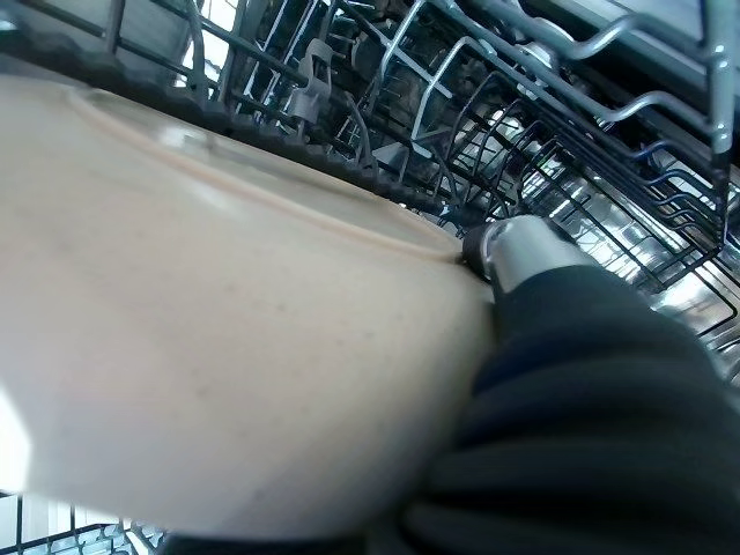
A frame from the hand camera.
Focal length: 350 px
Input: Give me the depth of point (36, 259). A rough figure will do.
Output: 2 in
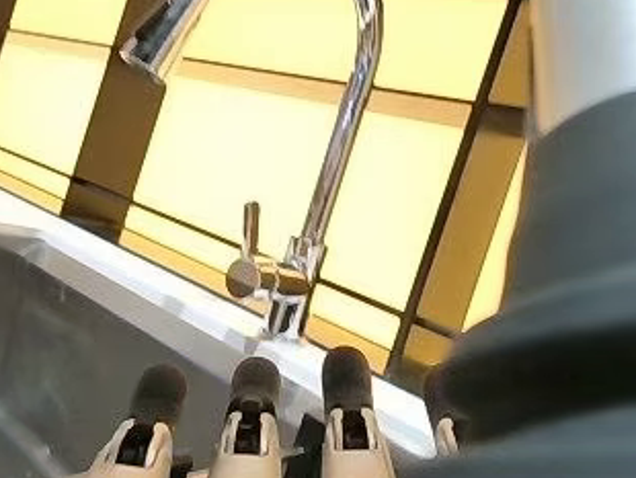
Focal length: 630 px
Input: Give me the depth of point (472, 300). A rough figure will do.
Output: 22 in
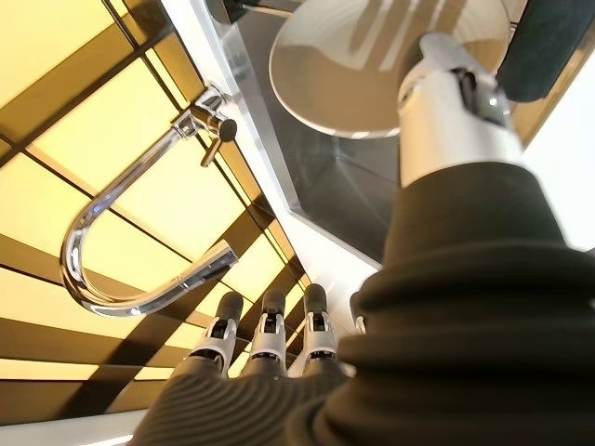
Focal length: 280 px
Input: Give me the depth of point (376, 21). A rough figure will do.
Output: 9 in
